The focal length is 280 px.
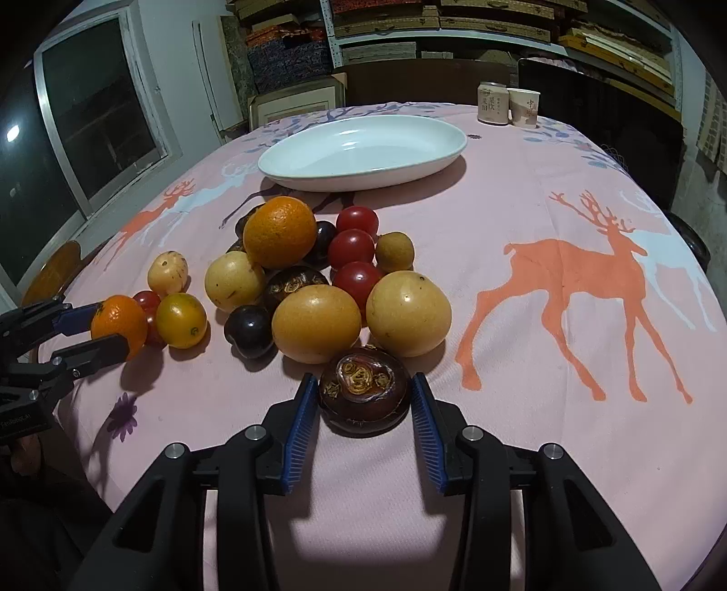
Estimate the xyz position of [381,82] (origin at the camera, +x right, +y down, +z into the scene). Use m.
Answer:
(0.081, -1.142, 1.062)

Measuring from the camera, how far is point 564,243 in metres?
0.18

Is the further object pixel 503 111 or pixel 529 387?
pixel 503 111

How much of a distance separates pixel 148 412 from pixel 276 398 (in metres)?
0.09

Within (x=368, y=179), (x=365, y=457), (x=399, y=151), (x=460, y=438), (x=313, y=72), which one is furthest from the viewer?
(x=313, y=72)

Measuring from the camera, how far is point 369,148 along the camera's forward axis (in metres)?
0.34

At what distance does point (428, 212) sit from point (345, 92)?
1.40 metres

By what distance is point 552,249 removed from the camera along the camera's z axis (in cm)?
17.6

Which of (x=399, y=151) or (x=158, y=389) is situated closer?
(x=158, y=389)

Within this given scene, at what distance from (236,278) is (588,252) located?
0.26 metres

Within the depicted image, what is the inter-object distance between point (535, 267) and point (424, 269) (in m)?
0.08

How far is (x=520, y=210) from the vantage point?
0.21m

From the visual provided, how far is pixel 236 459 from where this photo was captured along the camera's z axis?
0.212 feet

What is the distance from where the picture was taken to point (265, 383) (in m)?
0.14

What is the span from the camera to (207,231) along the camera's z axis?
27.0 cm

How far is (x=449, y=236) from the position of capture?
0.20m

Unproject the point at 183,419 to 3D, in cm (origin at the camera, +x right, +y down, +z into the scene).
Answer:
(-10.5, 6.3, 12.8)

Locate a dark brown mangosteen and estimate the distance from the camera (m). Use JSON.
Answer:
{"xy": [363, 394], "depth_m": 0.111}
